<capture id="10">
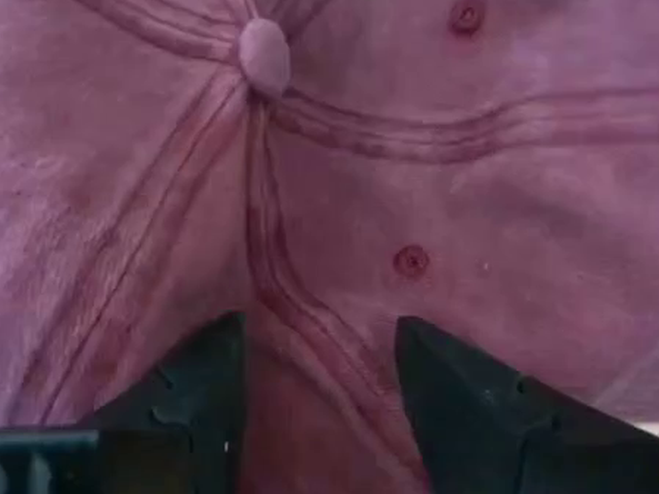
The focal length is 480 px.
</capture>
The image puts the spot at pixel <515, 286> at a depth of 5 inches.
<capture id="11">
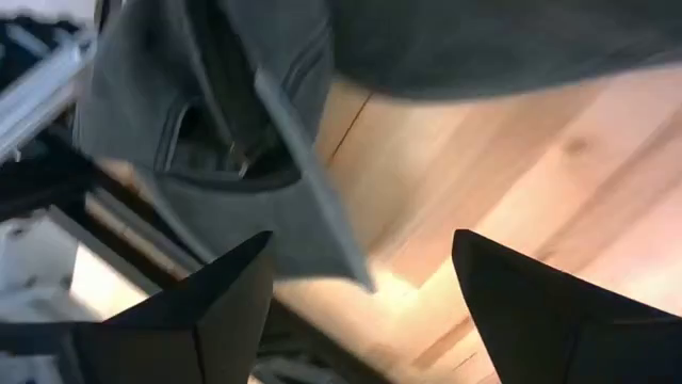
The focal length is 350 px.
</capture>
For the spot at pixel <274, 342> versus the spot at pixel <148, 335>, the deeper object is the spot at pixel <274, 342>.
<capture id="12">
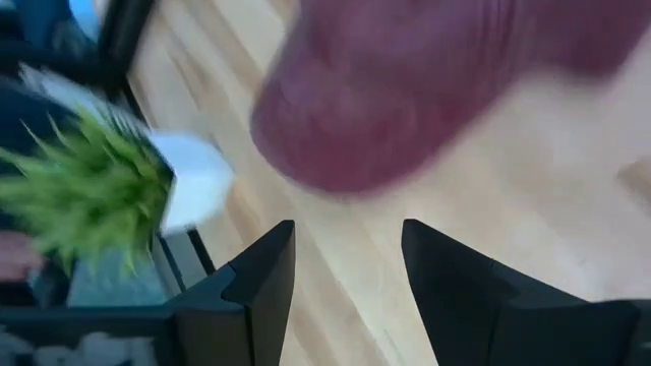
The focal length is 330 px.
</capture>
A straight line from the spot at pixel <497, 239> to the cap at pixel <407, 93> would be 4 inches long.
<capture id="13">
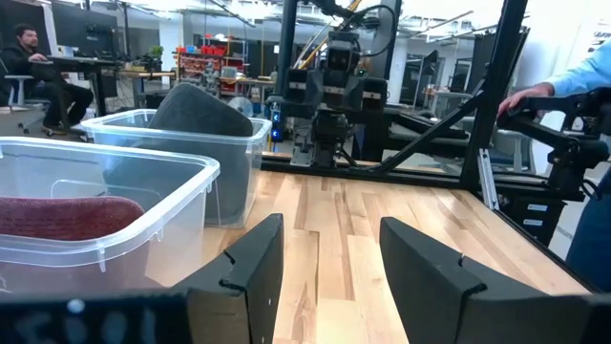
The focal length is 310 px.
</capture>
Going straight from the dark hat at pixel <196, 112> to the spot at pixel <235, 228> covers 8 inches.
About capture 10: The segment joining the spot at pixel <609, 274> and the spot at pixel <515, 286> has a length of 1 inch.
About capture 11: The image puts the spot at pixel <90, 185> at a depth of 11 inches.
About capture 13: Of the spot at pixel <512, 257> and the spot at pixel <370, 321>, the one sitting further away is the spot at pixel <512, 257>.
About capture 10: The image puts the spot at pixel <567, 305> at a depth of 5 inches.
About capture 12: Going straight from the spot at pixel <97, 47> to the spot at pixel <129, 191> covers 13 inches.
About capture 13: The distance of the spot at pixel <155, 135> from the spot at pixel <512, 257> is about 22 inches.
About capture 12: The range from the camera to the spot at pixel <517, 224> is 7 inches.
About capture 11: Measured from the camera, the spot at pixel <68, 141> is 11 inches away.
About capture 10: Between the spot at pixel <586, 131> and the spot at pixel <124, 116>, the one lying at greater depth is the spot at pixel <586, 131>.
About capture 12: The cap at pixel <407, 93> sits 8 inches from the camera.
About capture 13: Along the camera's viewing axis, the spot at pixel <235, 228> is 19 inches out.
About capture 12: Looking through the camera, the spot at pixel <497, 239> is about 7 inches away.
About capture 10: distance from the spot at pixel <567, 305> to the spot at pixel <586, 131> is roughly 2 inches
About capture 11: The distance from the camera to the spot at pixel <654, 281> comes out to 7 inches.
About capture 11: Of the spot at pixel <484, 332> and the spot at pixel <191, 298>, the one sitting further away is the spot at pixel <484, 332>.
